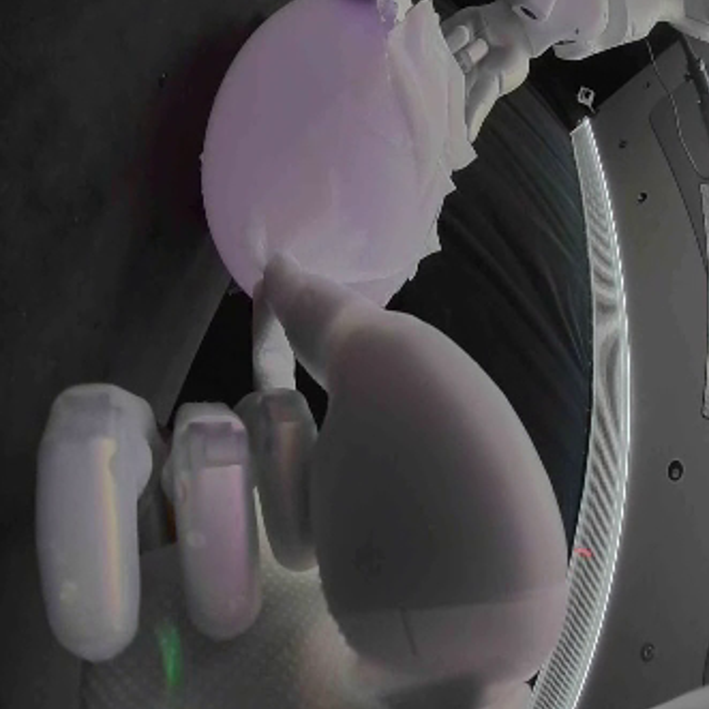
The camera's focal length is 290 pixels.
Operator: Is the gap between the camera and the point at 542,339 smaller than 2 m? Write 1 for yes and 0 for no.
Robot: 1
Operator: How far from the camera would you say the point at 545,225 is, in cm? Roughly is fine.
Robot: Around 114 cm.
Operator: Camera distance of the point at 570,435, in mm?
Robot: The point at 570,435 sits about 1045 mm away.
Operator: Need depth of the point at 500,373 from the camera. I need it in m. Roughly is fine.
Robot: I'd estimate 0.91 m.
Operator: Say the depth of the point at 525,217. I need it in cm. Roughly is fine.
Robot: It's about 108 cm away.
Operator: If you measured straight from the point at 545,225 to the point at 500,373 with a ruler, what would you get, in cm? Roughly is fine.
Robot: approx 69 cm
